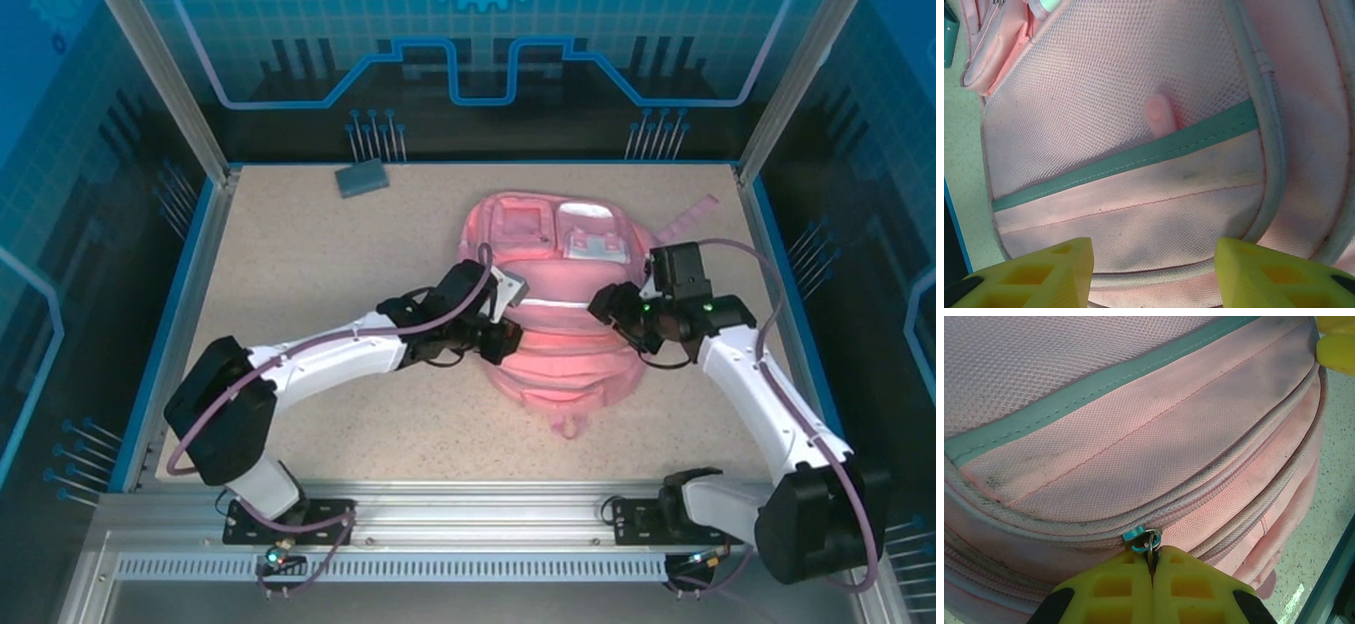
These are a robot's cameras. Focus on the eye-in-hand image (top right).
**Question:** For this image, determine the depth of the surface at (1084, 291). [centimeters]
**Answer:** around 8.3 cm

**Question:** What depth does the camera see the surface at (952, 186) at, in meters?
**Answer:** around 0.628 m

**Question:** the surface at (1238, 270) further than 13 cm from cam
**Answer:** no

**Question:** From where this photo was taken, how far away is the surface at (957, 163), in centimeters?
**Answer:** around 58.6 cm

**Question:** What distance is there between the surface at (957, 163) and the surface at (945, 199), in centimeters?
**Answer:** around 19.1 cm

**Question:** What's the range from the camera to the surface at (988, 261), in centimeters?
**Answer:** around 56.8 cm

